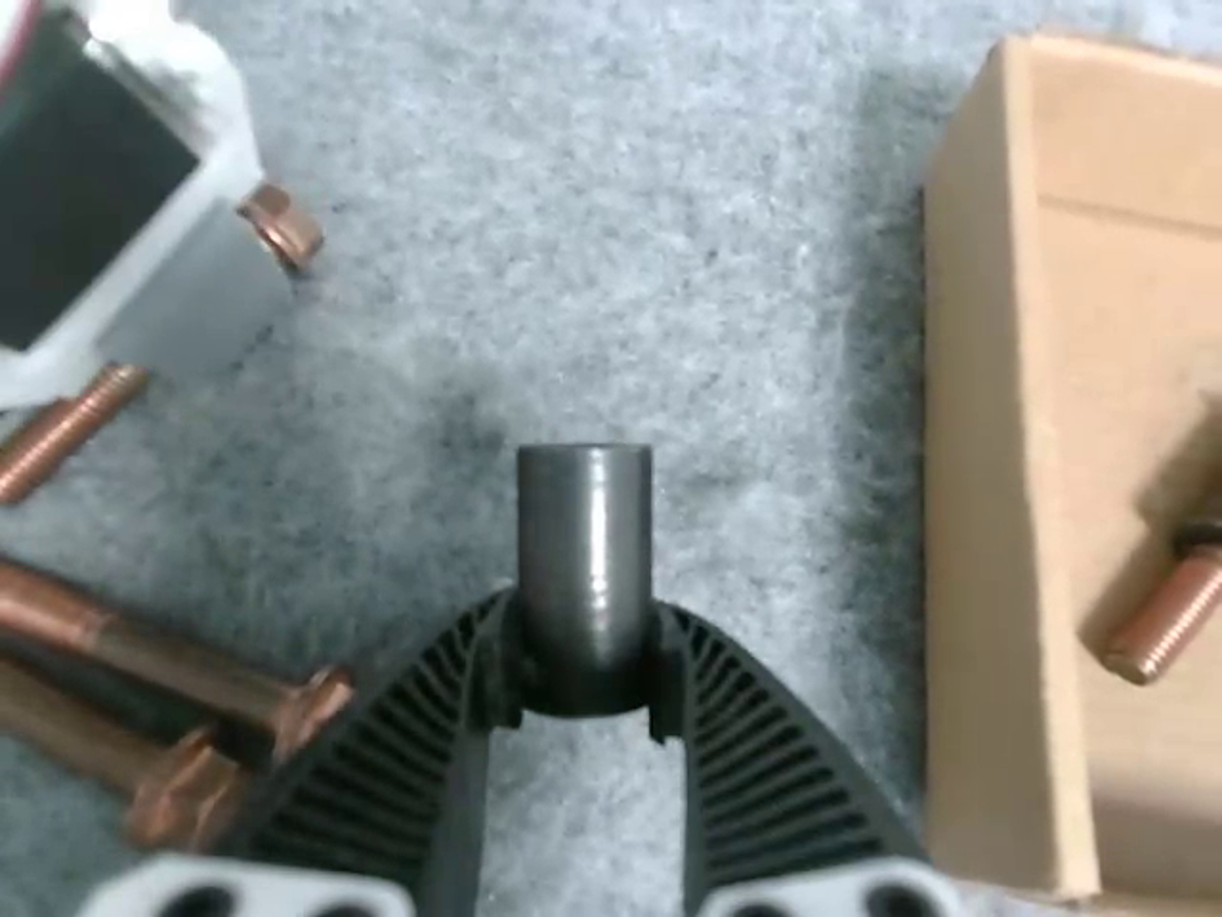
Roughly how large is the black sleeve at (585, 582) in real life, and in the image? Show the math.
Physical span ≈ 3.6 cm
Opposite edges: (585, 444), (585, 717)
Span in pixels = 717 − 444 = 273 px
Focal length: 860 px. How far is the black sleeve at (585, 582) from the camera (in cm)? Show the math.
Depth = focal length × physical span / span in pixels = 860 × 3.6 / 273 = 11.3 cm
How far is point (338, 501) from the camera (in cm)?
15.4
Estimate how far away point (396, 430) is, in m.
0.161
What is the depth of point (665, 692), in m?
0.112
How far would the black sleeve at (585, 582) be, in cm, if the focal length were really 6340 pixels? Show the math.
Depth = focal length × physical span / span in pixels = 6340 × 3.6 / 273 = 83.6 cm
